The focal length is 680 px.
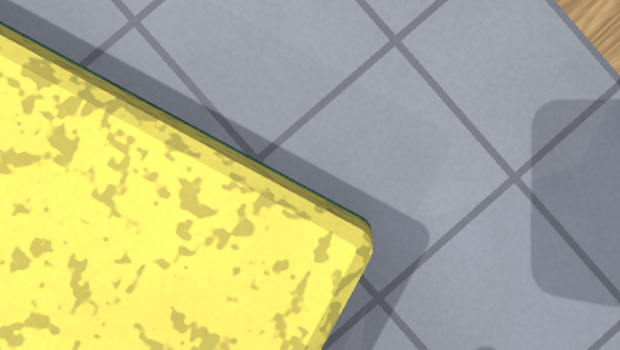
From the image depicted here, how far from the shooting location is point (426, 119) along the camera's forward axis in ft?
0.362

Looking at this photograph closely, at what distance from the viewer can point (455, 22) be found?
0.110 metres

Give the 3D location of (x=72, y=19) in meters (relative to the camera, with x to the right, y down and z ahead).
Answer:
(-0.038, -0.025, 0.115)

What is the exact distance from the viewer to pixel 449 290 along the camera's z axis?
4.33 inches

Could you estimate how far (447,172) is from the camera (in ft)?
0.361

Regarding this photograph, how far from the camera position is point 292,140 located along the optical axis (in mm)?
112

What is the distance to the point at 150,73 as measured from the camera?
114mm

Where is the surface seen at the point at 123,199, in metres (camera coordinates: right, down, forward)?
(-0.022, 0.003, 0.087)

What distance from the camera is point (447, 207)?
0.361 ft

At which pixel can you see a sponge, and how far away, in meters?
(32, 263), 0.088 meters

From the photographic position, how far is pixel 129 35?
114 millimetres

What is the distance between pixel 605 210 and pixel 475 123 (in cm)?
2.6
